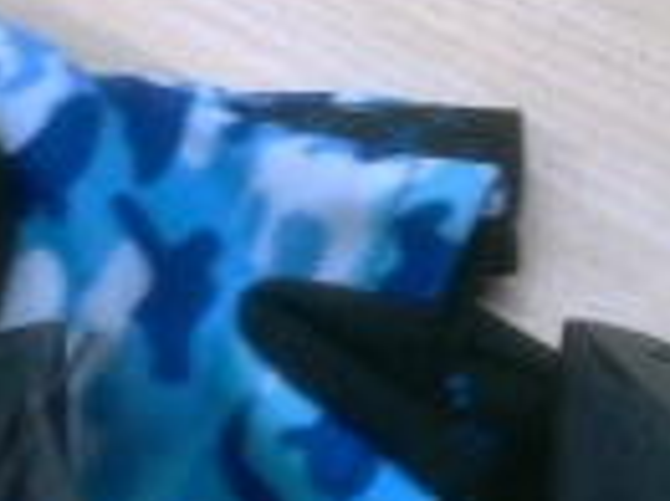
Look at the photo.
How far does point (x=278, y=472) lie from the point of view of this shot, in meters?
Approximately 0.106 meters.
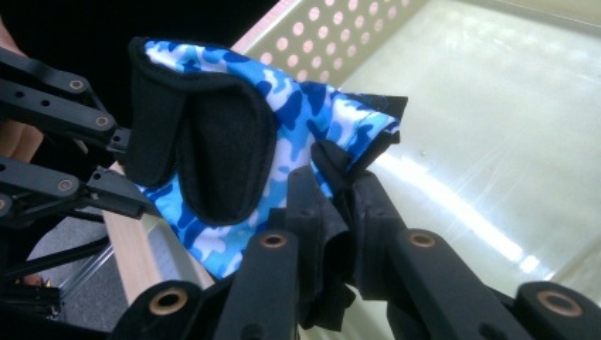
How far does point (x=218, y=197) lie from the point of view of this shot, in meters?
Approximately 0.101 meters.
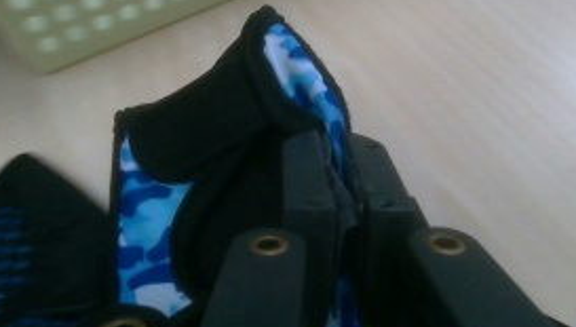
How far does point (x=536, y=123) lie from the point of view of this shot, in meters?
Approximately 0.246 meters.
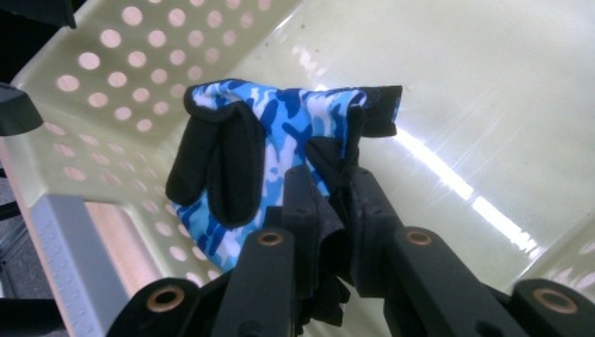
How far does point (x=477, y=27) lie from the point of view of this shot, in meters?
Approximately 0.161 meters.
